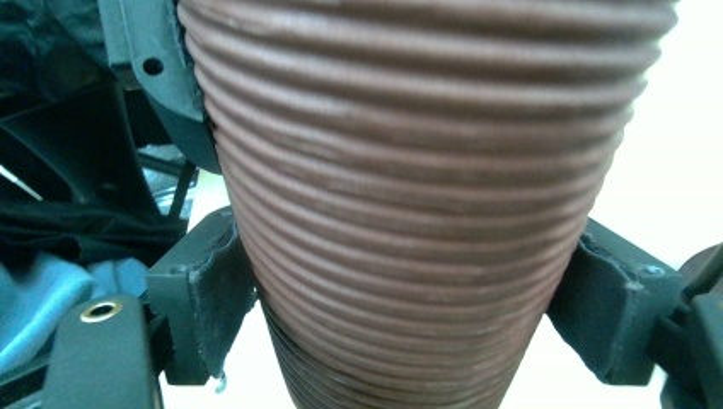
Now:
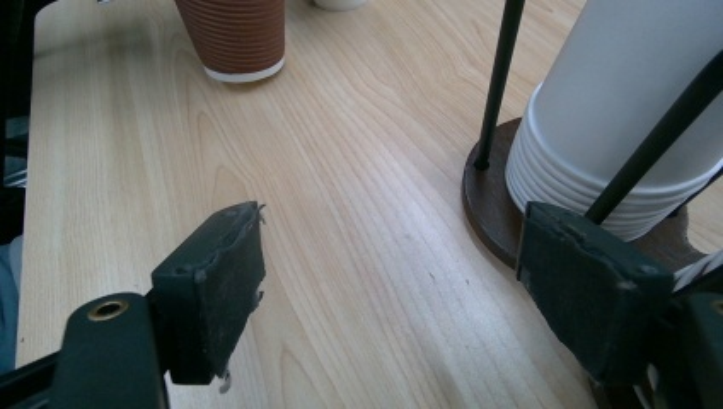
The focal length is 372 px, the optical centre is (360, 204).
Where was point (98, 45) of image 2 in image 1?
hidden
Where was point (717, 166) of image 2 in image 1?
out of view
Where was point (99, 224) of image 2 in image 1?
hidden
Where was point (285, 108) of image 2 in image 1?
hidden
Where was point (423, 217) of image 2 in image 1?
hidden
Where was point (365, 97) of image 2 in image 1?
hidden
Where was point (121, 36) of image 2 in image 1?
hidden
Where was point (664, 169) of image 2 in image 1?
out of view
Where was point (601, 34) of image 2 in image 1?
out of view
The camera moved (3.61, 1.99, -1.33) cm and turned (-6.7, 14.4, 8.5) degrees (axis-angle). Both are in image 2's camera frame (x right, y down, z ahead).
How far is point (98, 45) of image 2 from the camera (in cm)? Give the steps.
Match in image 1: hidden, so can't triangulate
Depth ~ 33.6 cm
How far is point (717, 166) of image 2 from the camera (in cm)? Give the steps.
Match in image 1: out of view, so can't triangulate
Depth ~ 13.7 cm
